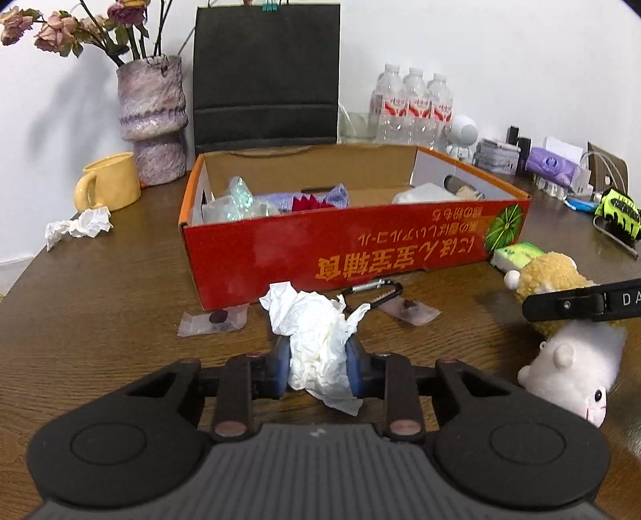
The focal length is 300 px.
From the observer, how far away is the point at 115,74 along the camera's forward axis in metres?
0.42

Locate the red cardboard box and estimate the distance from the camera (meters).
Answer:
(321, 248), 0.208 meters

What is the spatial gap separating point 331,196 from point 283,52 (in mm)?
317

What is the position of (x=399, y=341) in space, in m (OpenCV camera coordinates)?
(0.054, 0.049, 0.193)

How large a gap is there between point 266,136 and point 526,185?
62.1 centimetres

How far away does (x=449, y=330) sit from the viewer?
20.1 cm

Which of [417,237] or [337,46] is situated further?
[337,46]

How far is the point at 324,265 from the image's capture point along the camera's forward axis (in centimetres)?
21.8

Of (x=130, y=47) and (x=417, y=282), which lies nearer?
(x=417, y=282)

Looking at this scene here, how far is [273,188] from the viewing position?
0.41 meters

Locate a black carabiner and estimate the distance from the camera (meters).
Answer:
(377, 294), 0.233 meters

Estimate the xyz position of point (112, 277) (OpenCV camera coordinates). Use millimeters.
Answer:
(-205, 9, 246)

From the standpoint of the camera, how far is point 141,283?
0.787 ft

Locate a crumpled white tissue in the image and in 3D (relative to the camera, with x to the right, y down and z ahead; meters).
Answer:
(317, 332), at (-0.001, 0.032, 0.147)

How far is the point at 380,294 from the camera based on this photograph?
234 mm

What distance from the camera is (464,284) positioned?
0.811ft

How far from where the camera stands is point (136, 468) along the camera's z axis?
0.130 ft

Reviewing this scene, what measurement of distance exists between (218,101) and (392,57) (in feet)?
1.32

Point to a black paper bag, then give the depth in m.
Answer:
[267, 76], 0.431 m

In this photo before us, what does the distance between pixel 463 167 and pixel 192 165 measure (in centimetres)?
51.4

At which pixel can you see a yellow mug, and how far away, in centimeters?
(108, 184), 36.5 centimeters

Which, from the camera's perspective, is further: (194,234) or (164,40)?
(164,40)

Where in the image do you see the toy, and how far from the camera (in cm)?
(553, 272), 16.5 cm
